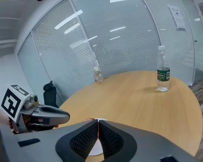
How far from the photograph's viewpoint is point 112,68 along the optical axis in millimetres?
979

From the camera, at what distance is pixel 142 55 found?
87.0 cm

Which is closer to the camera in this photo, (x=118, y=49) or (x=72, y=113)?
(x=72, y=113)

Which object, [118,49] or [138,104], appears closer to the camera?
[138,104]

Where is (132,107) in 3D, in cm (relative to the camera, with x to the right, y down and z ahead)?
(14.4, 12.1, 26.8)

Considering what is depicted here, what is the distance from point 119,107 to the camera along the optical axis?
0.301m

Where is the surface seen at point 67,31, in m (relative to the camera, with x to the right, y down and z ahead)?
(-0.520, -0.813, 0.850)

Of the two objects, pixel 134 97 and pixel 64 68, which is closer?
pixel 134 97

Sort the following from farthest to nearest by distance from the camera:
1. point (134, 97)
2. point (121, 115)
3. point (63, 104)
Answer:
point (63, 104) > point (134, 97) > point (121, 115)

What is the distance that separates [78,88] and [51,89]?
55.9cm

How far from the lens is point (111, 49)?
0.898m

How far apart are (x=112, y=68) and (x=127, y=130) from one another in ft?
3.142

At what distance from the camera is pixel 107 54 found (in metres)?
0.926

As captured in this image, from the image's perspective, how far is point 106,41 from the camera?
2.843 ft

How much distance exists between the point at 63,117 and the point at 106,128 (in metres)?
0.141

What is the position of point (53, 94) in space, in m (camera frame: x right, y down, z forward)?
(-0.871, 0.232, 0.995)

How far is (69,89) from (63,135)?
1302 millimetres

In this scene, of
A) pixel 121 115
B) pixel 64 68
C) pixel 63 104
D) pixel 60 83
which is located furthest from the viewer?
pixel 60 83

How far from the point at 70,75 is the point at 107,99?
93.1 cm

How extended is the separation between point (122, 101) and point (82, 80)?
35.17 inches

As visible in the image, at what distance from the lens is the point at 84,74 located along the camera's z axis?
1.062 metres

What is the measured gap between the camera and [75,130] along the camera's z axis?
0.061 m

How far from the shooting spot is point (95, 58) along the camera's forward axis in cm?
95.9
